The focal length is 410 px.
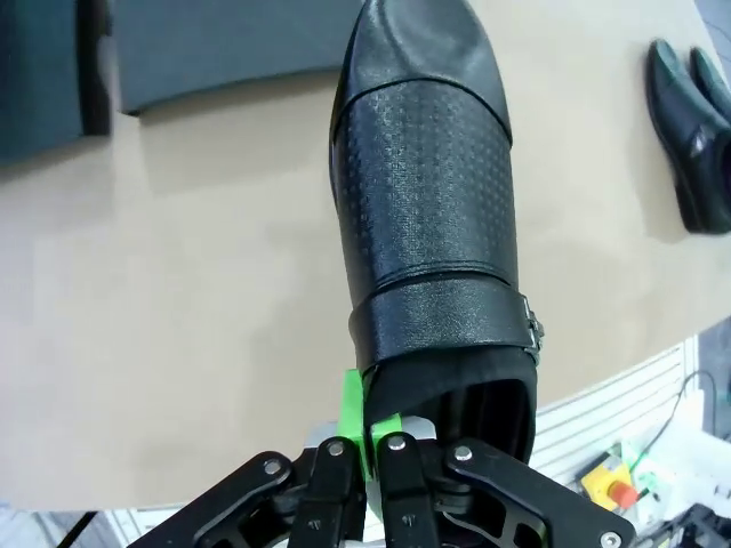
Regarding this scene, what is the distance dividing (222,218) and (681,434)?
771 mm

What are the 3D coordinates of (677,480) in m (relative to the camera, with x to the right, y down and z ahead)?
(0.513, 0.329, 0.490)

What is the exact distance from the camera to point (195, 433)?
0.35m

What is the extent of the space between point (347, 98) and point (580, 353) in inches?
15.43

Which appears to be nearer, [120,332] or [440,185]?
[440,185]

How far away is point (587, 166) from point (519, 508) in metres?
0.43

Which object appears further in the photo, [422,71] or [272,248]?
[272,248]

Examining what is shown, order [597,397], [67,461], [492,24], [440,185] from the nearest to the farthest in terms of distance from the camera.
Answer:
[440,185], [67,461], [492,24], [597,397]

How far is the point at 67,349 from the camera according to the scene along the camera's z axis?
0.33m

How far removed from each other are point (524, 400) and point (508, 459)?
3.8cm

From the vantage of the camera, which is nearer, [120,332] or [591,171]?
[120,332]

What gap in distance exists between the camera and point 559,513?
0.235 ft

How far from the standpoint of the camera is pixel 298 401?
367 mm

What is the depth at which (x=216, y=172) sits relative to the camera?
1.142 feet

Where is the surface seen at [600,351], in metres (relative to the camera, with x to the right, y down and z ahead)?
(0.265, 0.080, 0.418)

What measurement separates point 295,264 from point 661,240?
0.44 m

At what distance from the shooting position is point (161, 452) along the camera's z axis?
346mm

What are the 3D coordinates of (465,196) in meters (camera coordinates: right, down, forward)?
(0.032, -0.027, 0.130)

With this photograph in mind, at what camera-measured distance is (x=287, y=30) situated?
28.4 cm

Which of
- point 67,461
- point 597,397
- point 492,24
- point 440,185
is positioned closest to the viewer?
point 440,185

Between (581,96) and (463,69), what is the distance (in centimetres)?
36.4

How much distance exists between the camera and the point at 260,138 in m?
0.35

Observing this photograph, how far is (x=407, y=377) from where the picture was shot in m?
0.12
